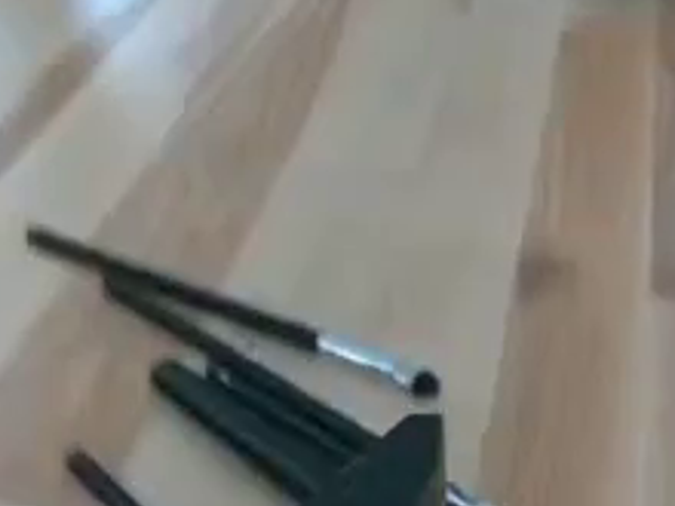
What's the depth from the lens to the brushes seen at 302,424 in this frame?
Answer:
Roughly 26.3 cm.
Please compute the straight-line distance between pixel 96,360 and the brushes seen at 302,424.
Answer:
Roughly 6.3 cm.
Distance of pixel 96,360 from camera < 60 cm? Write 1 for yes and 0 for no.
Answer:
1
